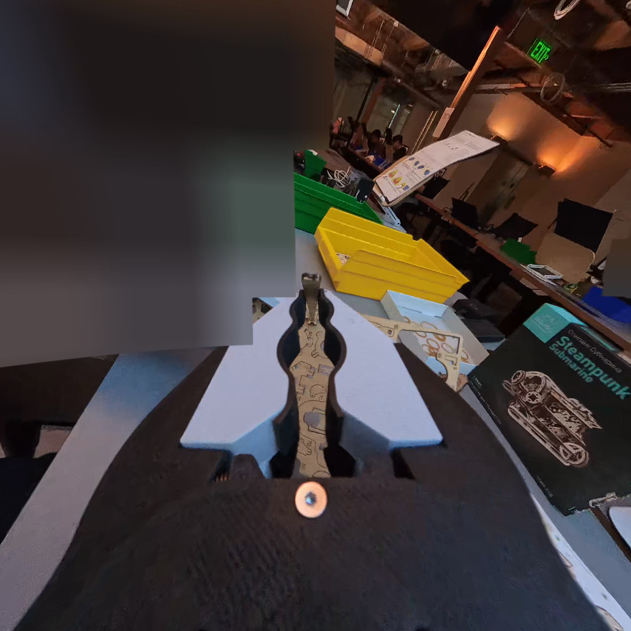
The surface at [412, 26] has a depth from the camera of 380 centimetres.
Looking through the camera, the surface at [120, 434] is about 21 centimetres away.
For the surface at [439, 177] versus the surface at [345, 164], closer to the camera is the surface at [345, 164].
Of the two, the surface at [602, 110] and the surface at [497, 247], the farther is the surface at [602, 110].
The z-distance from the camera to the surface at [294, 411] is 8 centimetres.
